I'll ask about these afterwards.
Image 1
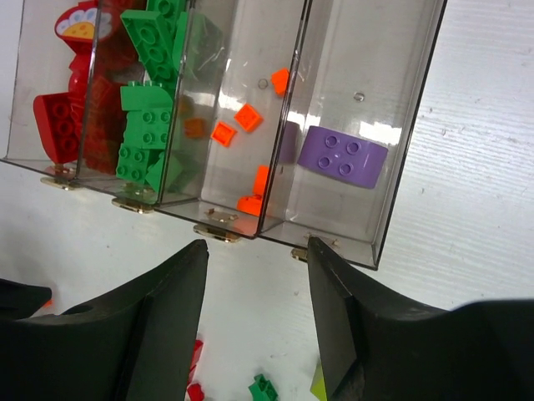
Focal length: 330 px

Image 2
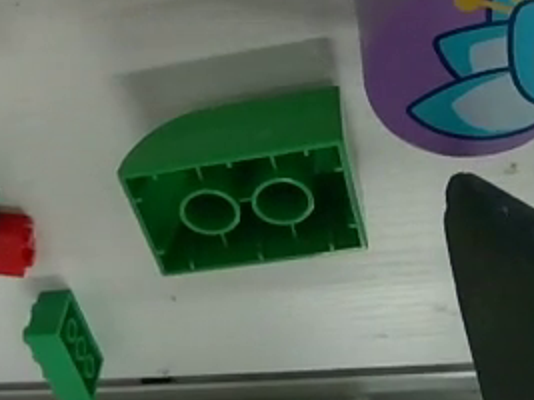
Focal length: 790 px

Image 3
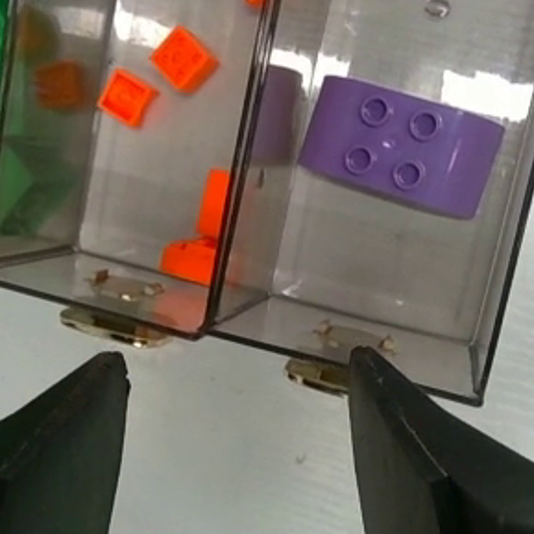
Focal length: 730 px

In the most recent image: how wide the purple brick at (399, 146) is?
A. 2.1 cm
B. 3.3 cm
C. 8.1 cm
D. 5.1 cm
B
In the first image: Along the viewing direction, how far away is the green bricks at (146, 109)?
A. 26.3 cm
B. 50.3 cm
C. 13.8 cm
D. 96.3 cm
A
